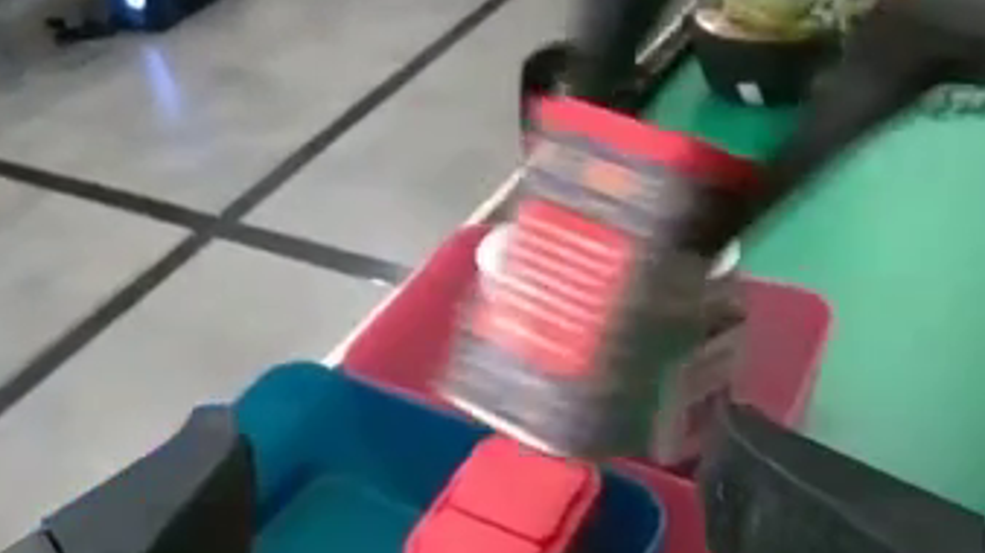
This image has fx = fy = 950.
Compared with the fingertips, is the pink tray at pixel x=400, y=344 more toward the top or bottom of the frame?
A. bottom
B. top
B
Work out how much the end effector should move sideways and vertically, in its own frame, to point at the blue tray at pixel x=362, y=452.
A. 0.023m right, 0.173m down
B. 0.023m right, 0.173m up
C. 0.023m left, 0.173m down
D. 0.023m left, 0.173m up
C
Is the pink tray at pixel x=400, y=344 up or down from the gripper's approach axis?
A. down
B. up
A
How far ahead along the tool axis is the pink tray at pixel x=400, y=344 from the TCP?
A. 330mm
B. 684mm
A
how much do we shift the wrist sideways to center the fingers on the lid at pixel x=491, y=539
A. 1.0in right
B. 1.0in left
A
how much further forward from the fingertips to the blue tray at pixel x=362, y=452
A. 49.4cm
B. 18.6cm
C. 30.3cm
C
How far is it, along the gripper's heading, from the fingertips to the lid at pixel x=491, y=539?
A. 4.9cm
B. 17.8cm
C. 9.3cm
B
